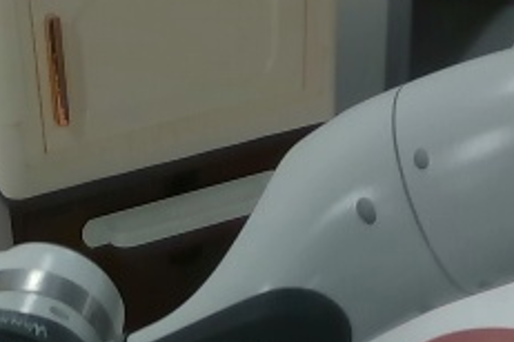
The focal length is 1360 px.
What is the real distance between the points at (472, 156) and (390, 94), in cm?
6.5
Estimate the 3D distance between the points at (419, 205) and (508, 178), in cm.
4.1
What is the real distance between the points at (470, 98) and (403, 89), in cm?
4.2
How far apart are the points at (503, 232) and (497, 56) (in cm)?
8.4
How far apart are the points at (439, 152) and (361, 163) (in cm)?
3.8
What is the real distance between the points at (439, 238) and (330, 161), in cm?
6.5
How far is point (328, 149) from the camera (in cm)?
65.8
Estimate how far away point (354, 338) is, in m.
0.66
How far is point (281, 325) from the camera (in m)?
0.64
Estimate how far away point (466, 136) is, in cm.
61.1
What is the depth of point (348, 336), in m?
0.65
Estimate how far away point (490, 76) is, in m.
0.62
